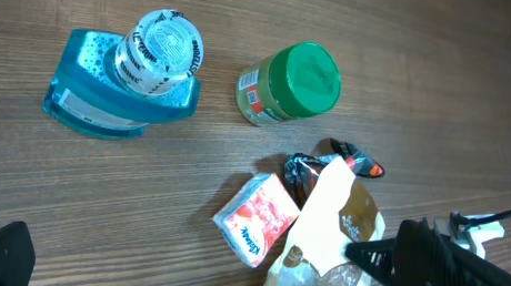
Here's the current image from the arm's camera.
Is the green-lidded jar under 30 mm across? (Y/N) N.
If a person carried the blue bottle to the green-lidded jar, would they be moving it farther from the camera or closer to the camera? farther
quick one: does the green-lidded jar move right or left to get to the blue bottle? left
